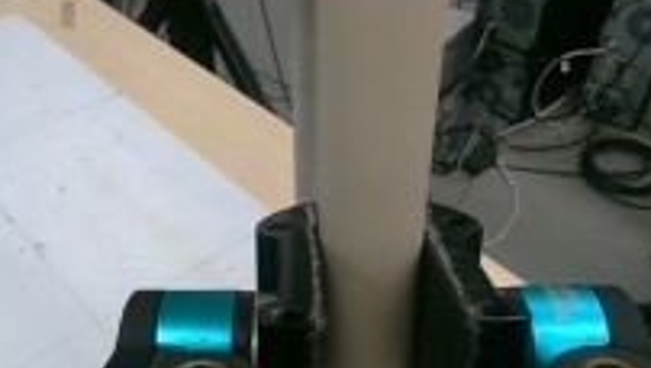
Which is the closer of the two, the surface at (436, 195) or the surface at (207, 311)? surface at (207, 311)
The surface at (439, 192) and the surface at (14, 108): which of them is farther from the lens? surface at (439, 192)
Determine the distance from the surface at (14, 108) to the surface at (207, 311). (in cm) 50.8
Between the surface at (617, 204) and the surface at (336, 179), which is at greater depth? surface at (617, 204)
How far does the camera sit from the surface at (340, 276)? (in cm) 9.4
The surface at (617, 204) is how far from the surface at (436, 195)? (in cm) 38.4
How far is the surface at (336, 179) located from the surface at (340, 276)? (in cm) 1.3
